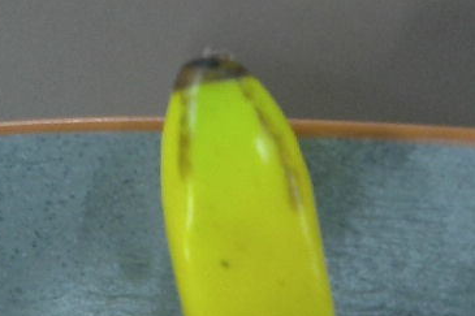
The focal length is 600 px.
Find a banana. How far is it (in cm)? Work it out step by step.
Position in the image: (240, 208)
Endpoints: (168, 242), (316, 217)
Size in pixels = sqrt((316 - 168)**2 + (242 - 217)**2) = 150 px
Actual size ~ 3.3 cm
Distance from the camera = focal length * actual size / size in pixels = 600 * 3.3 / 150 = 13.2 cm
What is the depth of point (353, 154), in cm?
15.4
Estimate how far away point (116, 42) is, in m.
0.22
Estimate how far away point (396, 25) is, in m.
0.20
